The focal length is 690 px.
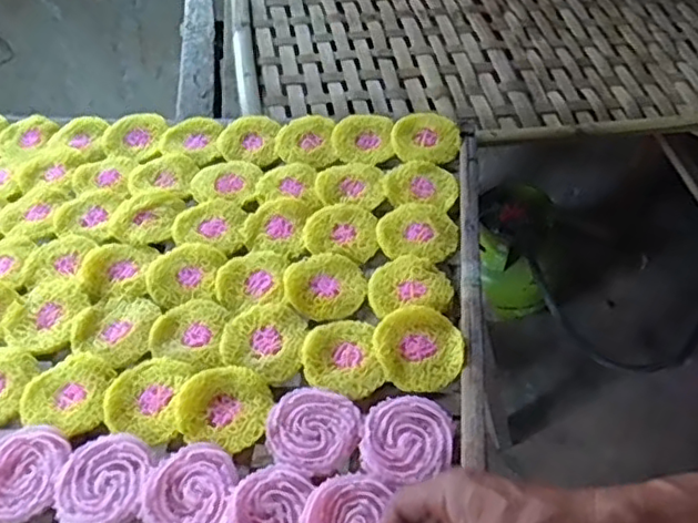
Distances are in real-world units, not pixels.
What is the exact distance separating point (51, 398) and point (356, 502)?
0.266 metres

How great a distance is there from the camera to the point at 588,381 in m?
1.547

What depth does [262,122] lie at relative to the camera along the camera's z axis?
0.806 meters

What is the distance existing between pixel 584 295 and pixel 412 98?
0.935 metres

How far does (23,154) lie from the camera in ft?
2.681

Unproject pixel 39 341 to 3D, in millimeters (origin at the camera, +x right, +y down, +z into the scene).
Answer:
(-273, 71, 609)

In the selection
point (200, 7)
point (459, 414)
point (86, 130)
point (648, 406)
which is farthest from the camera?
point (648, 406)

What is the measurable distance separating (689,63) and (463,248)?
565mm

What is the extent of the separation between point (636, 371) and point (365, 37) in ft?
3.037

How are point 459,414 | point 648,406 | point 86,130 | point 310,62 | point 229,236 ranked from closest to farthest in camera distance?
point 459,414, point 229,236, point 86,130, point 310,62, point 648,406

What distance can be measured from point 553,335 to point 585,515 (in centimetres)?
123.8

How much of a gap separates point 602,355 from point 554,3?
73.9cm

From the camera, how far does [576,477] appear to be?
140.1cm

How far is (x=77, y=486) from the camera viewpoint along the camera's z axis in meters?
0.515

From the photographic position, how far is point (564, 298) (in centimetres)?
169.3

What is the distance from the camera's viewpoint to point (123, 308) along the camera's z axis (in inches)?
25.01

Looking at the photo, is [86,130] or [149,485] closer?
[149,485]

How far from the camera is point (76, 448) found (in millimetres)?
536

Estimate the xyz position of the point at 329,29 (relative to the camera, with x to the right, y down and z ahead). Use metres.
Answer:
(-0.029, -0.341, 1.014)

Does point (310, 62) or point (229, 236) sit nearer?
point (229, 236)

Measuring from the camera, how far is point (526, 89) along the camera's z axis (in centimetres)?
95.0

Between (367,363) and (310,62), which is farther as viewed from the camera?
(310,62)

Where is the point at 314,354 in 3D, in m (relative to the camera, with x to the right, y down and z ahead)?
(-0.030, 0.080, 0.593)
